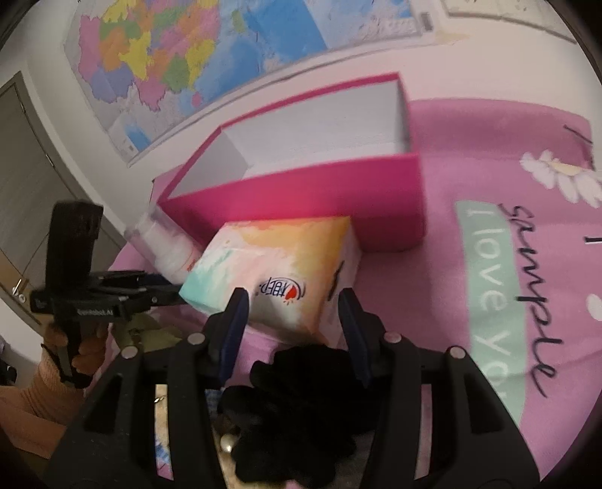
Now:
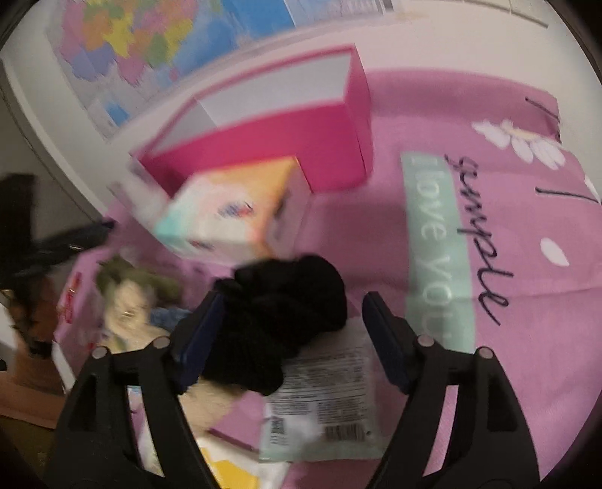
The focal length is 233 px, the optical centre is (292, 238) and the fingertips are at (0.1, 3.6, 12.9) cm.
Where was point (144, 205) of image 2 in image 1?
[166, 256]
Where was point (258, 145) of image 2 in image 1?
[302, 198]
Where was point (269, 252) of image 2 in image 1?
[321, 340]
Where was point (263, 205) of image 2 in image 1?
[314, 286]
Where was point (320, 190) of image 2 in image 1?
[372, 249]
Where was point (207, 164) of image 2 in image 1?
[239, 214]
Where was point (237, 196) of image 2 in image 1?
[279, 266]
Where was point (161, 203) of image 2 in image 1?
[185, 254]
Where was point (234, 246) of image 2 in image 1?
[277, 330]
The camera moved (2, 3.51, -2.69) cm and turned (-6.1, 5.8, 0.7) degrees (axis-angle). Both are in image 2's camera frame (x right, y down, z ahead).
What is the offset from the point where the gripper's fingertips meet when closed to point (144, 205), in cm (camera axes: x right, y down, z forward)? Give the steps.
Same point in image 1: (166, 256)
Lens distortion: too large to triangulate
Depth ≈ 19.6 cm
Right of the camera ≈ -14.7 cm
Down from the camera ≈ -3.2 cm
From the fingertips = (right, down, depth) - fingertips = (-14.7, -3.2, 19.6) - (0.1, 3.6, 12.9) = (-14.8, -6.8, 6.7) cm
Is that point where the fingertips would close? no
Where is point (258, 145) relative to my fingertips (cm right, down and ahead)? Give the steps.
Same point in image 1: (302, 198)
Lens distortion: too large to triangulate
Depth ≈ 18.6 cm
Right of the camera ≈ -2.9 cm
Down from the camera ≈ -7.9 cm
From the fingertips = (right, down, depth) - fingertips = (-2.9, -7.9, 18.6) - (0.1, 3.6, 12.9) = (-3.0, -11.5, 5.7) cm
Is that point where the fingertips would close? no
